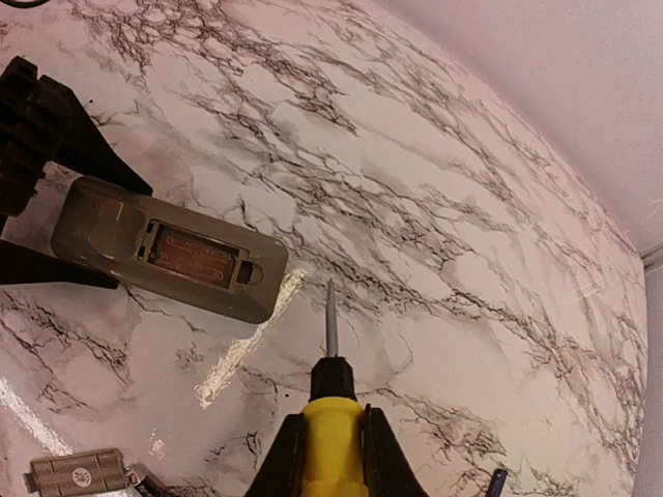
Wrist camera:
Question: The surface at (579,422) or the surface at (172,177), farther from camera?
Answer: Out of the surface at (579,422) and the surface at (172,177), the one further from the camera is the surface at (579,422).

